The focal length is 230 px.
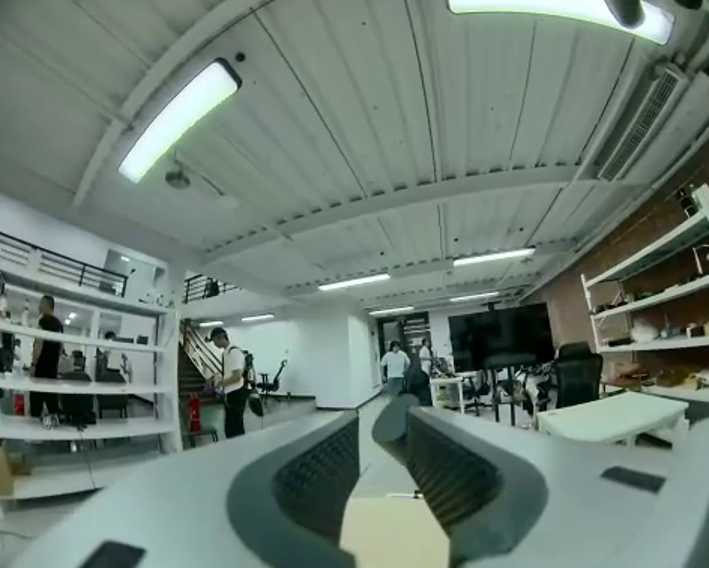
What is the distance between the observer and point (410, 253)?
381.4 centimetres

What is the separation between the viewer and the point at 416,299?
4.92 m

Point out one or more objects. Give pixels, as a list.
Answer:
- ribbed white ceiling (356,78)

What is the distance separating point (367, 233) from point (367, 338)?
3.11m

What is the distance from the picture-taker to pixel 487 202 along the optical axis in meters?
2.41

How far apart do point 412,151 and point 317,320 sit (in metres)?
4.39

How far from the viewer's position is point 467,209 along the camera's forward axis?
2.59m

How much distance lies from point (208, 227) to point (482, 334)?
3.77 meters

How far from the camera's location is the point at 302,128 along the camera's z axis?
5.217ft

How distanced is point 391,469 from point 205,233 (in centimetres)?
381.6

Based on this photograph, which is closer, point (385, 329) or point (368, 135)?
point (368, 135)

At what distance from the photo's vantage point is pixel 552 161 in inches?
64.30

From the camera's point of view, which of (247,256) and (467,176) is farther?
(247,256)

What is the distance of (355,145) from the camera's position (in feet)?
5.78

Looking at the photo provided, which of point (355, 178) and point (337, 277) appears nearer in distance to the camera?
point (355, 178)

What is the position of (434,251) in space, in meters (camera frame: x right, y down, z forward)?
(1.386, -0.577, 3.773)

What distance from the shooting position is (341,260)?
3.98m

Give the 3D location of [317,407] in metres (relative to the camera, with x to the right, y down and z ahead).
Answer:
(-0.942, 2.947, 5.028)
